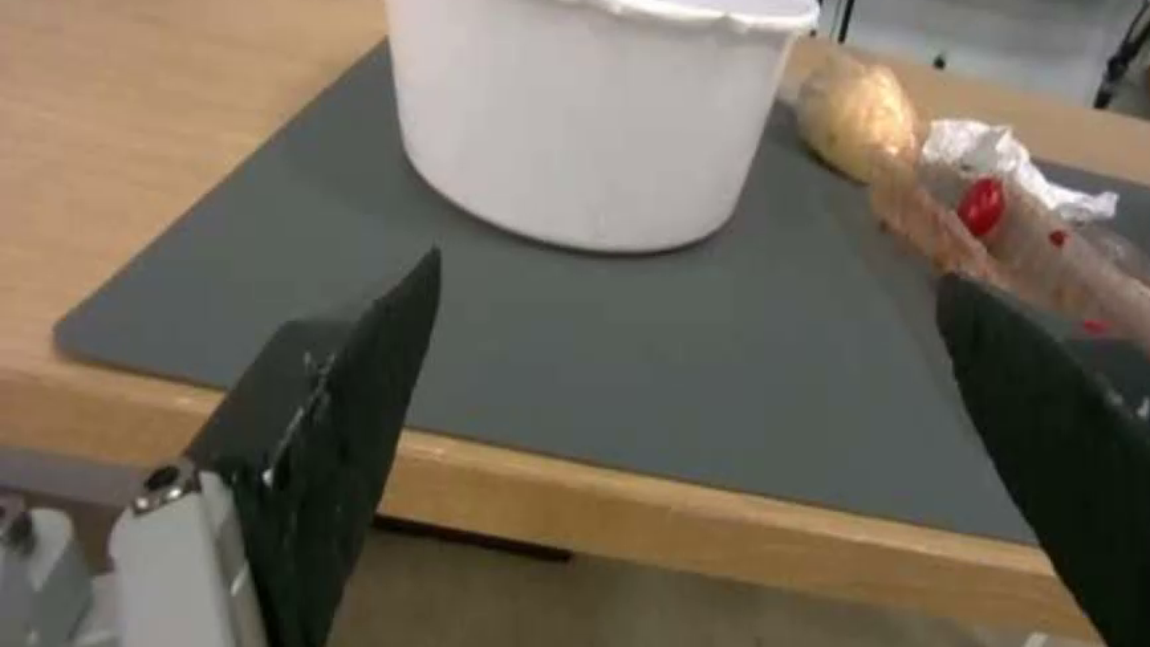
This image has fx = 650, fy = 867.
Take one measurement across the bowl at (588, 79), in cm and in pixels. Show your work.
Real size: about 18.1 cm
Opposite edges: (388, 25), (764, 128)
Size in the image = sqrt((764 - 388)^2 + (128 - 25)^2) = 390 px
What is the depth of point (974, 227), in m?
0.390
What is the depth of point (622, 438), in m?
0.227
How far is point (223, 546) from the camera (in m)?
0.070
